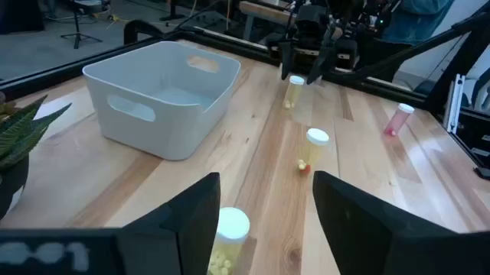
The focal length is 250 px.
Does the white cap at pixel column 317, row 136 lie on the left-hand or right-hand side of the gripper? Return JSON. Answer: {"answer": "right"}
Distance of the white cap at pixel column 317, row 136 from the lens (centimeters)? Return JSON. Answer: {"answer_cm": 31.2}
